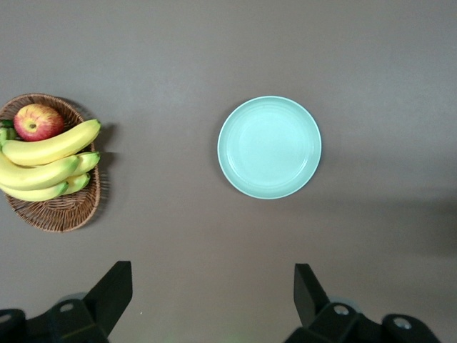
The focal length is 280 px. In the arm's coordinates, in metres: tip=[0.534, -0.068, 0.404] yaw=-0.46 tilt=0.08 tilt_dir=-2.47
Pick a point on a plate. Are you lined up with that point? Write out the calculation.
Plate: pixel (268, 143)
Spot straight below the gripper: (232, 174)
Offset right in the image ~ 0.074 m
Offset up in the image ~ 0.060 m
Image right, in the arm's axes = (cos(yaw), sin(yaw)) = (cos(-0.46), sin(-0.46)) = (0.896, -0.444)
Image up, in the arm's axes = (-sin(yaw), cos(yaw)) = (0.444, 0.896)
Move = offset right * image right + offset up * image up = 0.074 * (0.896, -0.444) + 0.060 * (0.444, 0.896) = (0.093, 0.021) m
Target = tip + move = (0.534, -0.068) + (0.093, 0.021) = (0.627, -0.047) m
Length of the move = sqrt(0.093**2 + 0.021**2) = 0.095 m
Lined up (within 0.02 m)? 0.095 >= 0.02, so no
